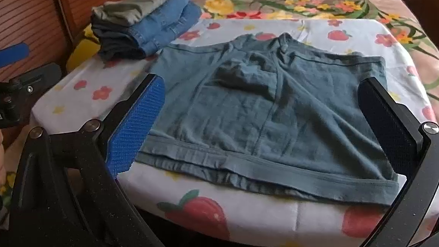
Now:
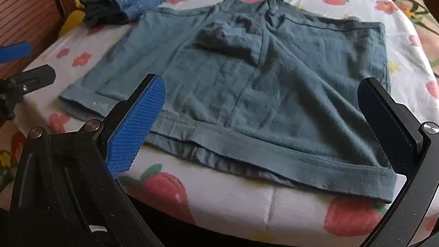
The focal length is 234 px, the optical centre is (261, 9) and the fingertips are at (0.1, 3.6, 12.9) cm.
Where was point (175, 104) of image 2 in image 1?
[204, 137]
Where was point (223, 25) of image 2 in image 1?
[240, 64]
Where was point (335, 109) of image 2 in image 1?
[346, 136]
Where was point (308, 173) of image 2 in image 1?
[326, 188]
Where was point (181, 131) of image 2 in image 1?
[213, 161]
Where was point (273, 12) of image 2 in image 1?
[283, 50]
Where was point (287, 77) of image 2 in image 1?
[303, 110]
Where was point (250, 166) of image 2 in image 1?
[278, 186]
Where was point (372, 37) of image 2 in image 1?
[374, 71]
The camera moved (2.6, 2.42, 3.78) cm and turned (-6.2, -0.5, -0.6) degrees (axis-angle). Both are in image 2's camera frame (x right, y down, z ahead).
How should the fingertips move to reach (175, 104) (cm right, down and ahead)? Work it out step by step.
Match in image 1: (204, 137)
Lens distortion: significant, but it mostly cancels in the depth
Without the rotation = (204, 137) rotated by (6.2, 0.5, 0.6) degrees = (208, 105)
Shift in x = 208 - 175 = 33 px
Pixels from centre = 208 - 261 = -53 px
Depth = (focal length * move right - pixels from centre * move ahead) / shift = (234 * 2.6 - (-53) * 3.78) / 33 = (608.4 - (-200.34)) / 33 = 808.74 / 33 = 24.5 cm
Right of the camera ~ -10.1 cm
Down from the camera ~ 11.1 cm
Offset = (right, down, depth) - fingertips = (-10.1, 11.1, 24.5) - (0.1, 3.6, 12.9) = (-10.2, 7.5, 11.6) cm
Would closing now pinch that exact spot? no
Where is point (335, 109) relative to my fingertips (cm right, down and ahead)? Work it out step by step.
Match in image 1: (346, 136)
Lens distortion: too large to triangulate
Estimated depth ~ 20.7 cm
Right of the camera ~ 7.3 cm
Down from the camera ~ 9.9 cm
Offset = (right, down, depth) - fingertips = (7.3, 9.9, 20.7) - (0.1, 3.6, 12.9) = (7.2, 6.3, 7.8) cm
Would closing now pinch that exact spot? no
